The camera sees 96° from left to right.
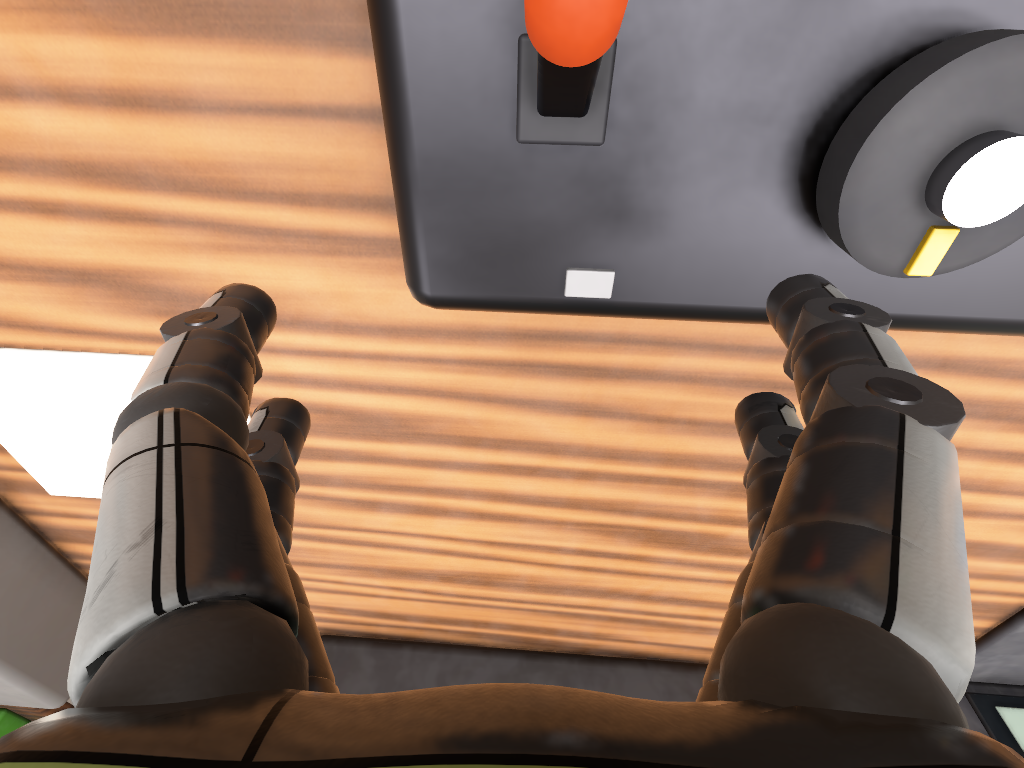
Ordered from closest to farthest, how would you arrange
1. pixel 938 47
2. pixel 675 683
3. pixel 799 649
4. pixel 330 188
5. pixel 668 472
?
pixel 799 649, pixel 938 47, pixel 330 188, pixel 668 472, pixel 675 683

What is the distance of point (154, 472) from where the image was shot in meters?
0.059

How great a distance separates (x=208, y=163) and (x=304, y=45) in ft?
0.346

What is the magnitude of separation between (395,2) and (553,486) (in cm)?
41.7

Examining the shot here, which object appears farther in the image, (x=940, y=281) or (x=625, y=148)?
(x=940, y=281)

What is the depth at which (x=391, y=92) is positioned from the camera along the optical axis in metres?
0.191

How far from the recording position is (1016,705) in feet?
2.153

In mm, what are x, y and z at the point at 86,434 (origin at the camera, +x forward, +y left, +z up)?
(483, 444, -53)

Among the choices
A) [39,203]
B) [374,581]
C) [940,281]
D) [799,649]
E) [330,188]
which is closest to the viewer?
[799,649]

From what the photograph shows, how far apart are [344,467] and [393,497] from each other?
66 millimetres

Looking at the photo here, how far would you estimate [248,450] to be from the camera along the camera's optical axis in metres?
0.121

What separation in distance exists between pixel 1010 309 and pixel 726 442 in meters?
0.231

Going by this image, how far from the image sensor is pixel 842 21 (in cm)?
16.6

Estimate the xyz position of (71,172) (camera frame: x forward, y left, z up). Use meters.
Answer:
(0.318, 0.303, 0.145)

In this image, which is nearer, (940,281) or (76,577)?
(940,281)

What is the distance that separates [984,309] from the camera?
231 mm

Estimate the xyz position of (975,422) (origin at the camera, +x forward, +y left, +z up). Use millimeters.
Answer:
(402, -403, -33)

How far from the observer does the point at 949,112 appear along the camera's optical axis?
157 millimetres

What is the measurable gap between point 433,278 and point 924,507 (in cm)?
21.8

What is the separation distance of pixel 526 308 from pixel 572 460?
252mm

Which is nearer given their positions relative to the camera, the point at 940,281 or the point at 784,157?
the point at 784,157

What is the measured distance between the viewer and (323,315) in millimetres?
377

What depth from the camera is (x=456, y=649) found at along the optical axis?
0.741 metres
